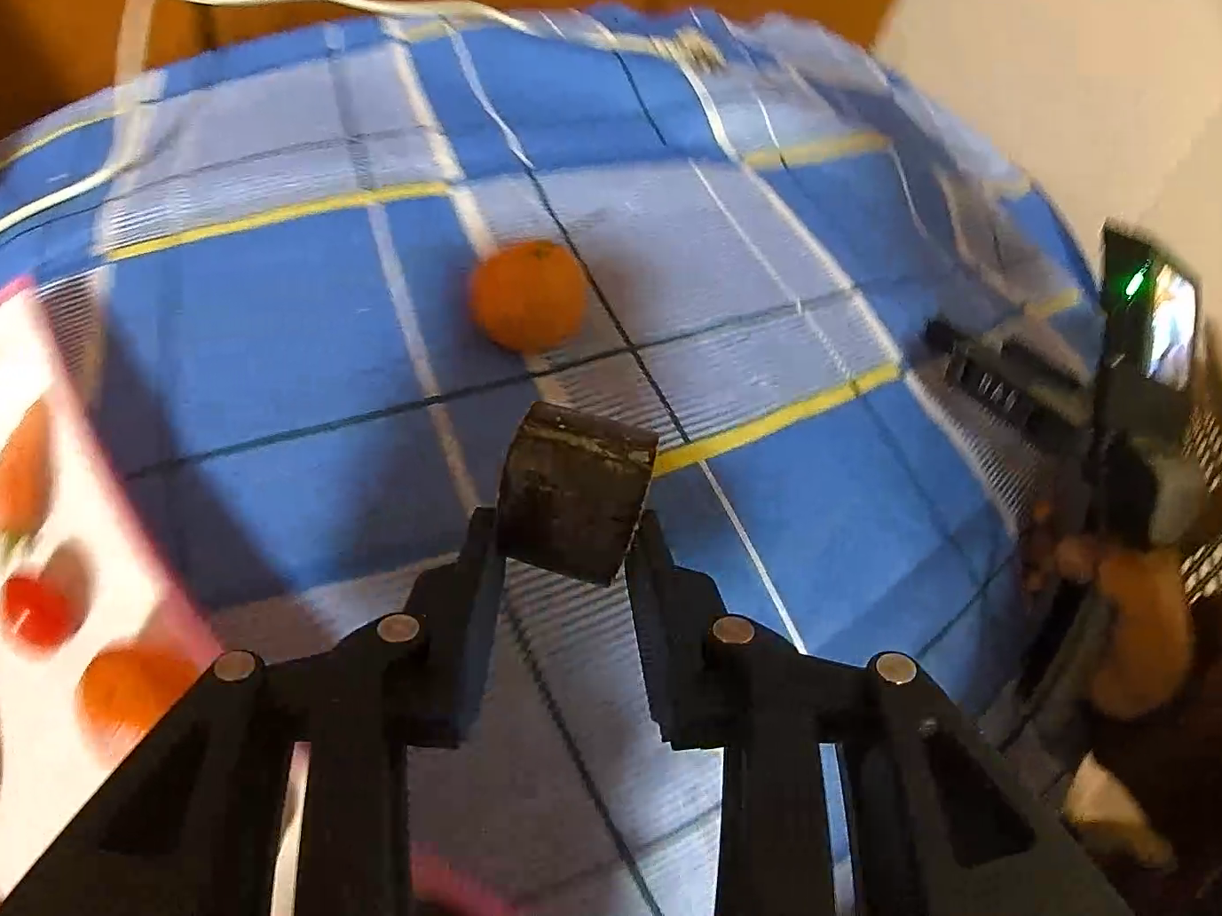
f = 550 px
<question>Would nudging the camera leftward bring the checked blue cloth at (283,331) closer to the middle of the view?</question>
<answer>Yes</answer>
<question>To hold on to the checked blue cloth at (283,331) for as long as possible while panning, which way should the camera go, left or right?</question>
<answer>Left</answer>
